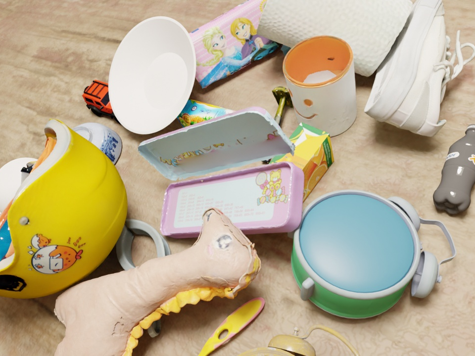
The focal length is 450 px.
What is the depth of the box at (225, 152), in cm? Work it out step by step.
Edges: (137, 149), (294, 149)
True size ≈ 18.1 cm
Apparent size = 294 - 137 = 157 px
Depth = focal length · true size / apparent size = 450 · 18.1 / 157 = 51.9 cm
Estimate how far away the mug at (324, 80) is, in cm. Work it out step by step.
Edges: (332, 36), (332, 136)
True size ≈ 12.9 cm
Apparent size = 136 - 36 = 100 px
Depth = focal length · true size / apparent size = 450 · 12.9 / 100 = 58.0 cm
